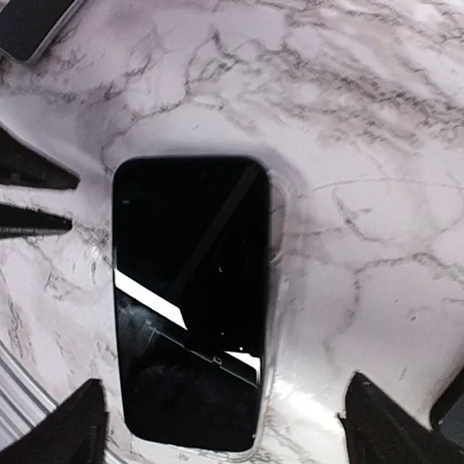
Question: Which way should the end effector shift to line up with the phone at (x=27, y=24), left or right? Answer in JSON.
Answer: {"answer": "left"}

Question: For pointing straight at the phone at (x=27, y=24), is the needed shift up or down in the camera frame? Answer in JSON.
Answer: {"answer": "up"}

